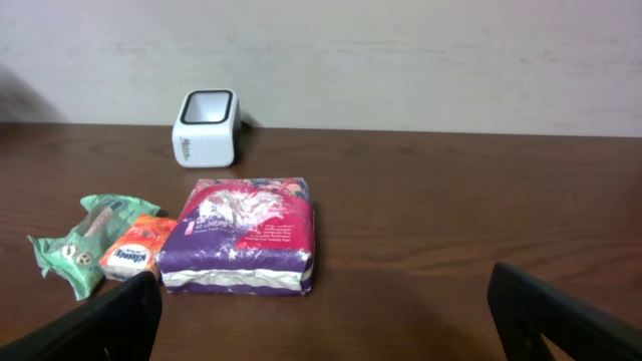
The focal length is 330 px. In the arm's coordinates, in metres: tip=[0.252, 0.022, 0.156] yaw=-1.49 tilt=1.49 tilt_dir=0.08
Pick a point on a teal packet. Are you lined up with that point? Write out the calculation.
Teal packet: pixel (67, 255)
Spot straight below the gripper: below the picture
Gap right in the picture ≈ -0.227 m
Gap up in the picture ≈ 0.150 m
Picture right, in the arm's axes = (cos(yaw), sin(yaw)) = (cos(-1.49), sin(-1.49)) = (0.081, -0.997)
Picture up, in the arm's axes = (-sin(yaw), cos(yaw)) = (0.997, 0.081)
Move = gap right · picture right + gap up · picture up = -0.227 · (0.081, -0.997) + 0.150 · (0.997, 0.081) = (0.131, 0.238) m
New position = tip + move = (0.252, 0.022) + (0.131, 0.238) = (0.383, 0.260) m
Distance to move = √(0.131² + 0.238²) = 0.272 m
Lined up (within 0.02 m)? 0.272 ≥ 0.02, so no
